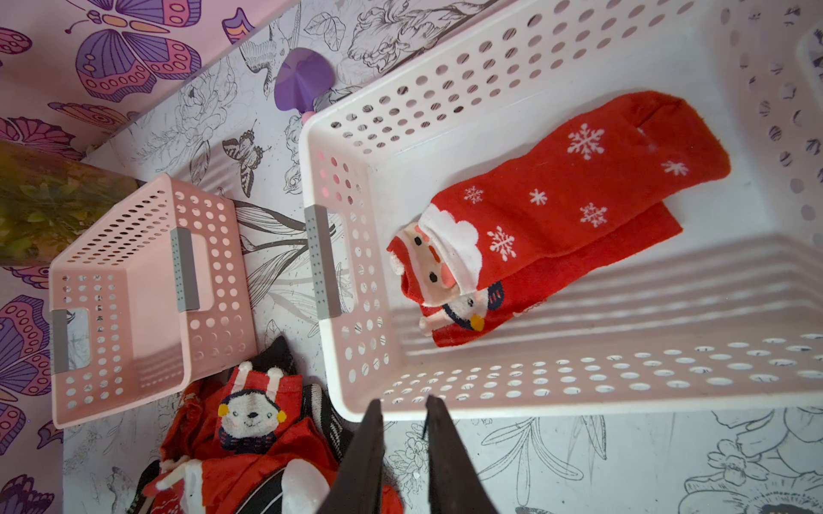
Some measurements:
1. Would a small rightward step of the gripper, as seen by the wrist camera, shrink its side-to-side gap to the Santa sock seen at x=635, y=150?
Yes
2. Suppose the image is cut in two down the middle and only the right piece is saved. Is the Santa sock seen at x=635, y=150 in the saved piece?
Yes
